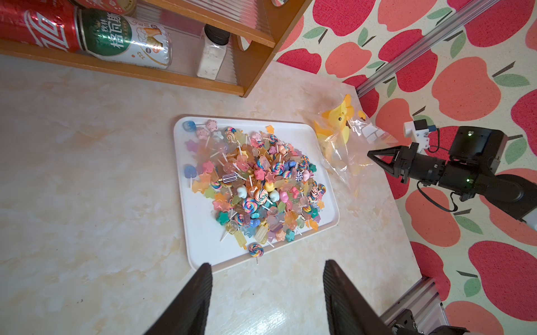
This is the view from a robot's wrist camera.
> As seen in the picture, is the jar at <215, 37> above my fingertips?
yes
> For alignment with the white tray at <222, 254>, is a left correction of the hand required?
yes
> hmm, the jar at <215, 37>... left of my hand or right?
left
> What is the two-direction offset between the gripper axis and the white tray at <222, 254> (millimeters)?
left 74 millimeters, down 193 millimeters
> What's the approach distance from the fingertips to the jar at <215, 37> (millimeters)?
314 millimeters
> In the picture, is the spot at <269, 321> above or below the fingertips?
below
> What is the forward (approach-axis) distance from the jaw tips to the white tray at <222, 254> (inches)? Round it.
6 inches
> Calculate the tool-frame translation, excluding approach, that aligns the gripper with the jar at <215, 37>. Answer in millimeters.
left 84 millimeters, up 124 millimeters
